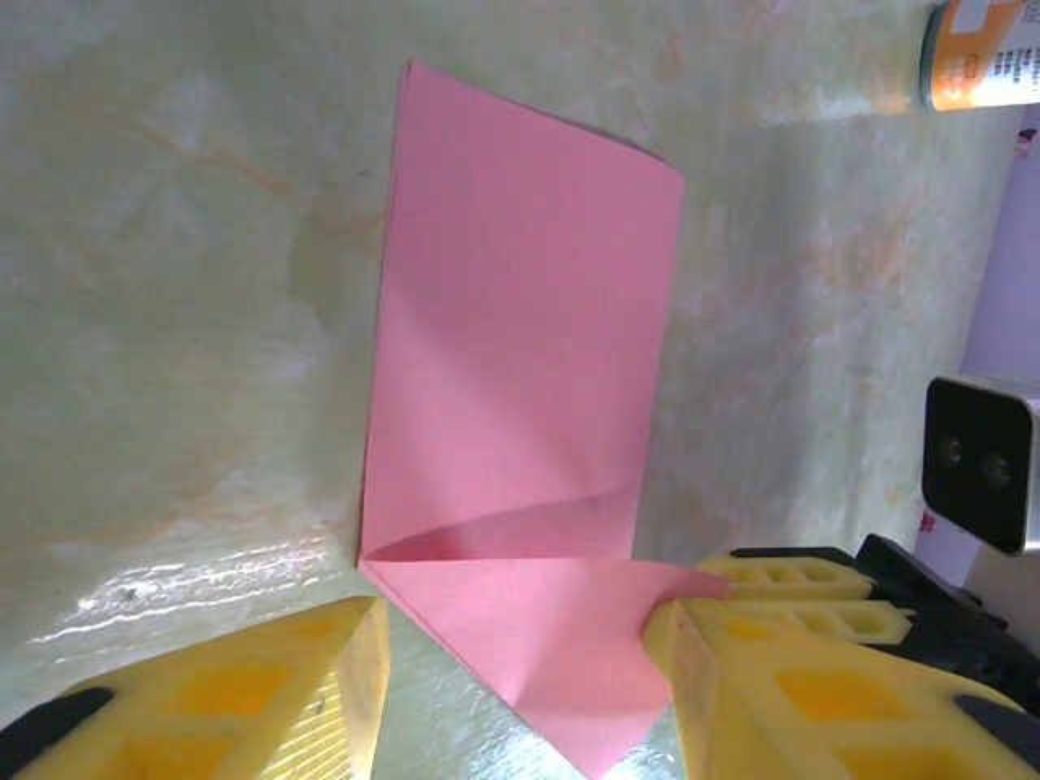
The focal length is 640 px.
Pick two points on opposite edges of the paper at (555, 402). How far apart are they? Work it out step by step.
True span ≈ 16.1 cm
Edges: (528, 721), (579, 129)
Apparent span = sqrt((579 - 528)^2 + (721 - 129)^2) = 594 px
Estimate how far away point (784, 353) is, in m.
0.28
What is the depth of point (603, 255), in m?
0.17
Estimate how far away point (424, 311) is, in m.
0.13
